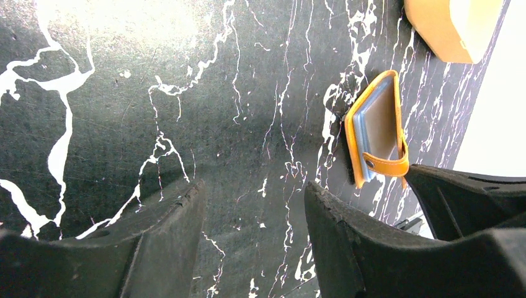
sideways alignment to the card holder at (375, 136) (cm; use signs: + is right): 12.3
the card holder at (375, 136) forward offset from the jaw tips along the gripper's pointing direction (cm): 10.7
